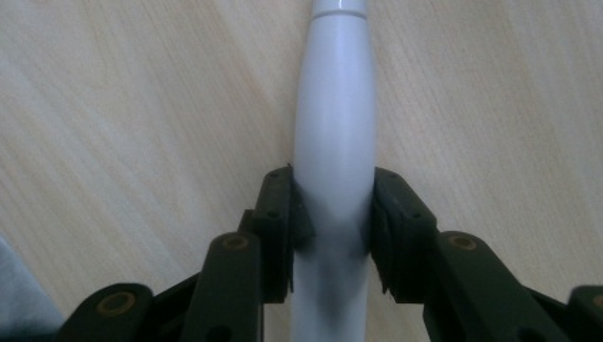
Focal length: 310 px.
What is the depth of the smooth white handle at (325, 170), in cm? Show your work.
True span ≈ 2.1 cm
Endpoints: (294, 170), (372, 171)
Span in pixels = √((372 - 294)² + (171 - 170)²) = 78 px
Depth = focal length × true span / span in pixels = 310 × 2.1 / 78 = 8.3 cm
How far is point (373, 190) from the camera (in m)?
0.088
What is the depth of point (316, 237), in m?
0.085
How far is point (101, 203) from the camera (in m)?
0.115
